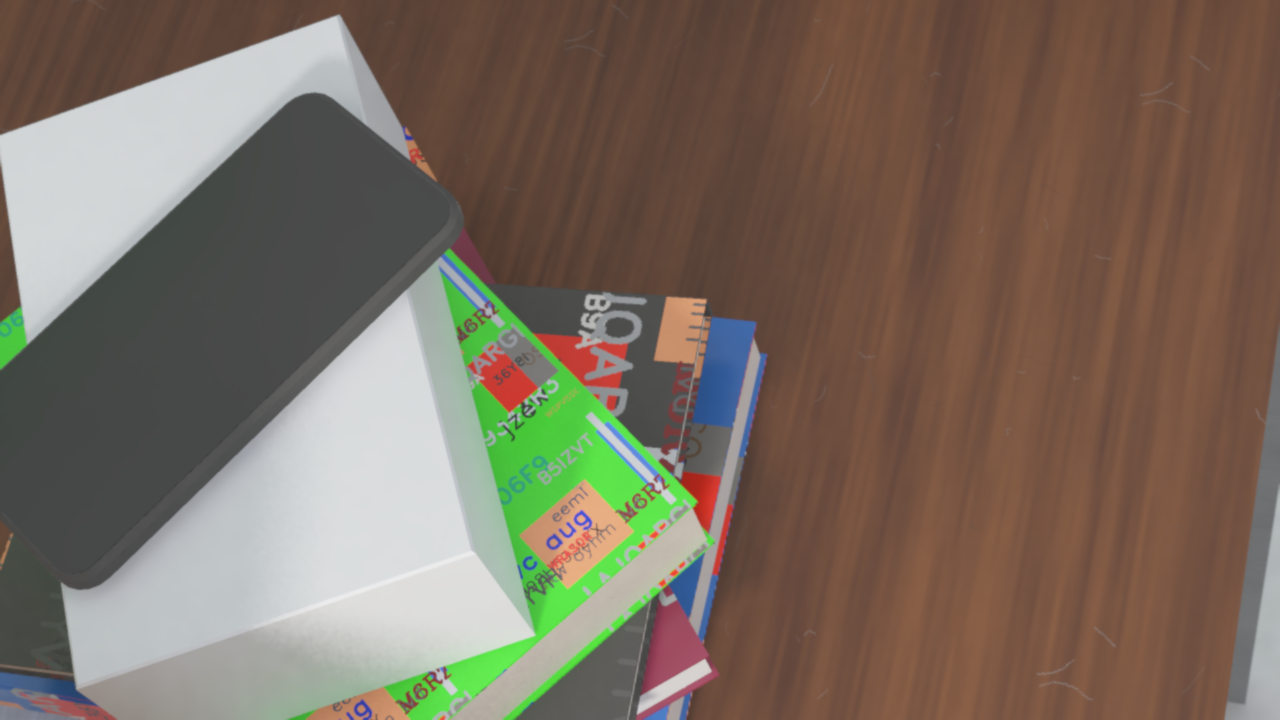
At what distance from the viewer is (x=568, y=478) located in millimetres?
607

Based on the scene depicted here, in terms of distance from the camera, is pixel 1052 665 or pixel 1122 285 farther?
pixel 1122 285

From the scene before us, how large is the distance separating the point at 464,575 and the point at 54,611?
180 millimetres

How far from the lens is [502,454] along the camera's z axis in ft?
2.017

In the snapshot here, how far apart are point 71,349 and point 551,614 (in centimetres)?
15.0

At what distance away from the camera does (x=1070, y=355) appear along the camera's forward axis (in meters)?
0.687

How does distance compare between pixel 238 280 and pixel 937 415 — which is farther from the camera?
pixel 937 415

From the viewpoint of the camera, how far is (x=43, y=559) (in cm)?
54.8

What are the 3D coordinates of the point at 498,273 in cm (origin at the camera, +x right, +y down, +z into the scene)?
(-5.0, -3.1, 74.6)

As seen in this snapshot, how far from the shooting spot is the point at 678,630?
62.4 centimetres

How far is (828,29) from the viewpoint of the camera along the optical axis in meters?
0.765

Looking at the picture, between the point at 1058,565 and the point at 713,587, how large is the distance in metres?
0.108

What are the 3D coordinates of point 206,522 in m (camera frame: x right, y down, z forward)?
(-0.113, 0.042, 0.552)

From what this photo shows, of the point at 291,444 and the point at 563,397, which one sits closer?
the point at 291,444

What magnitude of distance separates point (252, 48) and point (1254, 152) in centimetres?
33.1

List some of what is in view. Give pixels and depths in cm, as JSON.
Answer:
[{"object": "phone", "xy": [208, 333], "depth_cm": 56.8}]

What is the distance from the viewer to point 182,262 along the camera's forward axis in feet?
1.905

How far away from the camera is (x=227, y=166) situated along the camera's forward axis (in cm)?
59.2
